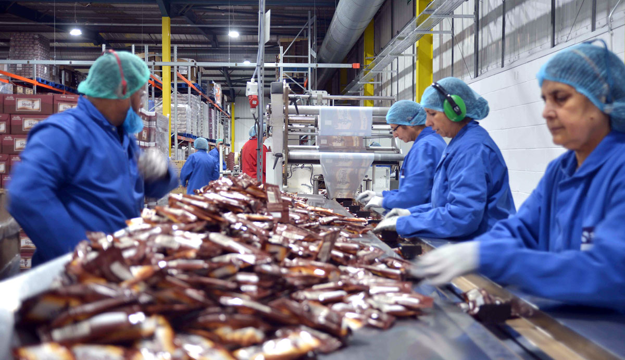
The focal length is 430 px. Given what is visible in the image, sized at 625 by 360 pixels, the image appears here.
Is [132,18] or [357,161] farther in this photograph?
[132,18]

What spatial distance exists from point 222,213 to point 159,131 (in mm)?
6413

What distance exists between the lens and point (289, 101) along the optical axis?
14.9 ft

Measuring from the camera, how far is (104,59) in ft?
6.39

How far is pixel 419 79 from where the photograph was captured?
301 inches

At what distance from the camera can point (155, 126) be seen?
7.05 metres

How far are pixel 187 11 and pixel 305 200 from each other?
10.8 metres

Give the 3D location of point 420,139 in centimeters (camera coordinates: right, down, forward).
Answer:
(87, -33, 343)

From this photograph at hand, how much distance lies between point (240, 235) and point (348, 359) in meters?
0.62

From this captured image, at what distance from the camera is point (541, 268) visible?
120 centimetres

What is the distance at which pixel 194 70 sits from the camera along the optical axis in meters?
12.3

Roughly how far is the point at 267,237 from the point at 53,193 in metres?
0.94

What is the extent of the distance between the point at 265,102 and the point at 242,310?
23.5 meters

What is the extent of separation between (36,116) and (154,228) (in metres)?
5.04

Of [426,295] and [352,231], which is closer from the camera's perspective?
[426,295]

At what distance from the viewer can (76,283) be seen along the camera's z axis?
2.99 ft

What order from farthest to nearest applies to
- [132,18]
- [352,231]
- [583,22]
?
[132,18], [583,22], [352,231]

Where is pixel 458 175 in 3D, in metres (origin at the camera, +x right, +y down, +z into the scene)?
(0.78, -0.02, 2.29)

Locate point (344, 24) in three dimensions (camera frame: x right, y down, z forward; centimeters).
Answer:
(65, -316, 866)

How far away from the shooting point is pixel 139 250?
1054mm

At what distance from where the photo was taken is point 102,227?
1816mm

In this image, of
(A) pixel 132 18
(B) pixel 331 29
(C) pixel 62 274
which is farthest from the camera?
(A) pixel 132 18

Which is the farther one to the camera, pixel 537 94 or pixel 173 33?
pixel 173 33
